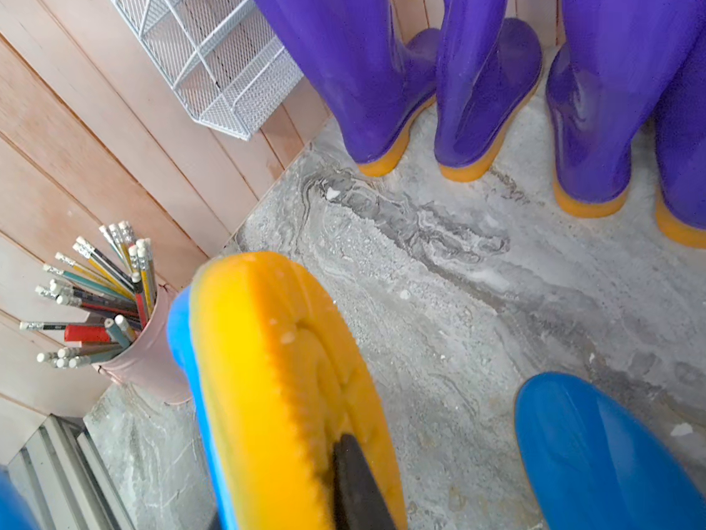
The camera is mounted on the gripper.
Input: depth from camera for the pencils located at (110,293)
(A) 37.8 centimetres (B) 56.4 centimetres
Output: A
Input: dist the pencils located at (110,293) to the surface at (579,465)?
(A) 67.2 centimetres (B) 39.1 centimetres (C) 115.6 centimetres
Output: B
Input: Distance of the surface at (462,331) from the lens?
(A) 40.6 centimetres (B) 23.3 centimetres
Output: A
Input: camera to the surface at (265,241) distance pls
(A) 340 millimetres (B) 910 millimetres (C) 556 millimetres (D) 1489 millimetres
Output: C
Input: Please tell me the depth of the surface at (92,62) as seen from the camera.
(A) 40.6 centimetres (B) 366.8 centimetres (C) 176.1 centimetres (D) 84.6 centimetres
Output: A
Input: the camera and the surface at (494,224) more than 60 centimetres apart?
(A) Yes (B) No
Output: B
